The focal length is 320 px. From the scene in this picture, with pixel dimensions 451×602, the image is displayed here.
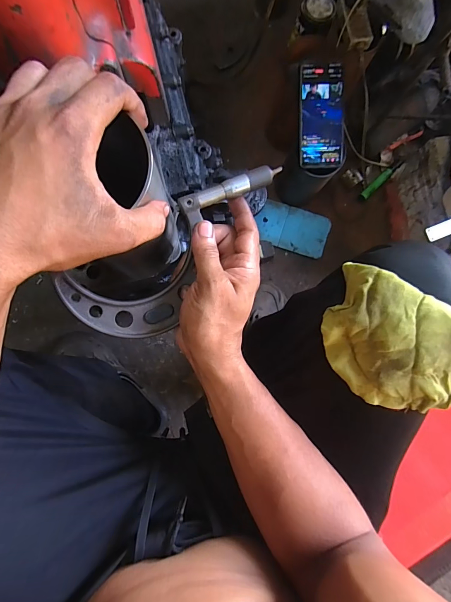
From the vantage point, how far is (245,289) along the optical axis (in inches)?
10.58

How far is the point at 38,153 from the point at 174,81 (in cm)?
34.2

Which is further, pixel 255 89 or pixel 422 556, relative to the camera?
pixel 255 89

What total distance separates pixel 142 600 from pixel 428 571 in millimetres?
435

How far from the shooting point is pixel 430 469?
0.48 m

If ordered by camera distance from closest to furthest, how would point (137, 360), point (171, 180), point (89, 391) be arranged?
point (171, 180) → point (89, 391) → point (137, 360)

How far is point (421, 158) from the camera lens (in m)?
0.62

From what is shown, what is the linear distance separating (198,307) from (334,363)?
13.3 cm

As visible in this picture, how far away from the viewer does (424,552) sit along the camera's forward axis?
1.494 feet

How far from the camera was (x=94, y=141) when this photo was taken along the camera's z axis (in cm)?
18.8

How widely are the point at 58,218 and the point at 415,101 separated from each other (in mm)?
752

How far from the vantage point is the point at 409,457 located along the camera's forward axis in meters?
0.49

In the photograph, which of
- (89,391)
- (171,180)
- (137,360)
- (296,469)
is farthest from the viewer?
(137,360)

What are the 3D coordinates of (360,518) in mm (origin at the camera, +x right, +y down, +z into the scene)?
(122, 196, 292)

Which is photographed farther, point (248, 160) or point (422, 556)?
point (248, 160)

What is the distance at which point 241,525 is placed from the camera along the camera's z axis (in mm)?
322

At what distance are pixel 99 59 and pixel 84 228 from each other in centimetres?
18.8

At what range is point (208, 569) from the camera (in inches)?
11.17

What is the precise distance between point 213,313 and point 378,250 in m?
0.17

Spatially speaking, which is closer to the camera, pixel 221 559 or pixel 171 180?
pixel 221 559

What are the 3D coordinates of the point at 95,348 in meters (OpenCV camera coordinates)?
(-0.255, 0.093, 0.636)

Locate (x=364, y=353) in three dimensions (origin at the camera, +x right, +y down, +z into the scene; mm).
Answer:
(119, 45, 278)

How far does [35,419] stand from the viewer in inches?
12.84
